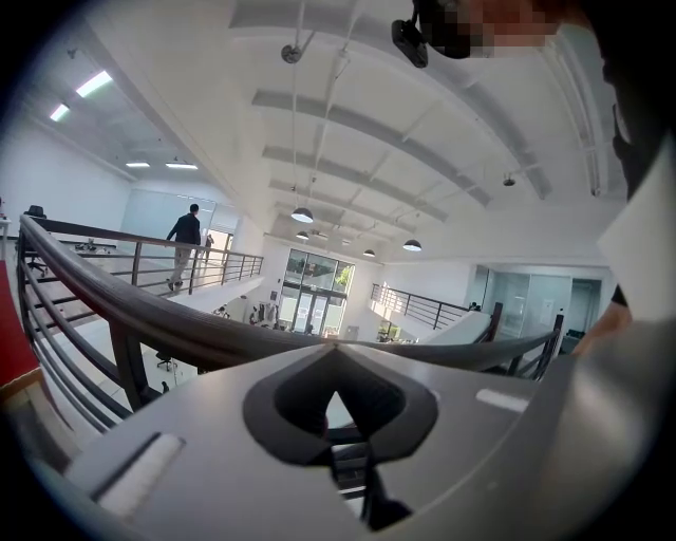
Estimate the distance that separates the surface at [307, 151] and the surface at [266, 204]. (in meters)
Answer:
~2.604 m
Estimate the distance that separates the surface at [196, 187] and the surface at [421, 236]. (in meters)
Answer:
~7.386 m
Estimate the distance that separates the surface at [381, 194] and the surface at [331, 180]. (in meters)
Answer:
~1.379 m
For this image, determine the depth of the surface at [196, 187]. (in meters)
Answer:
It's 3.650 m away.
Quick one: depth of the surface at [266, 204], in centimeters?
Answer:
Approximately 496.1 cm.
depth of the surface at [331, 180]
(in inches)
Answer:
Looks like 152.1 in.
